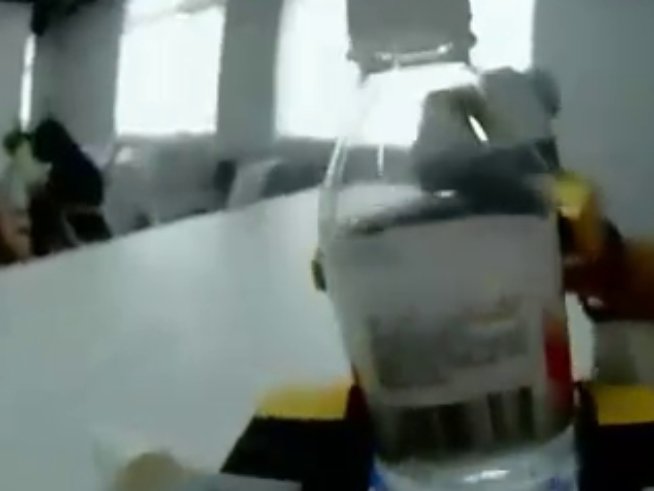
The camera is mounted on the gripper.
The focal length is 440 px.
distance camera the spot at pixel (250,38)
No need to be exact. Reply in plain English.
294 cm, roughly.
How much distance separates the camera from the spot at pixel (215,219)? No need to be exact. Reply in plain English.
Approximately 137 cm.
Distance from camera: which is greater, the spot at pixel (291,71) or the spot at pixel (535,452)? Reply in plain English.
The spot at pixel (291,71) is more distant.
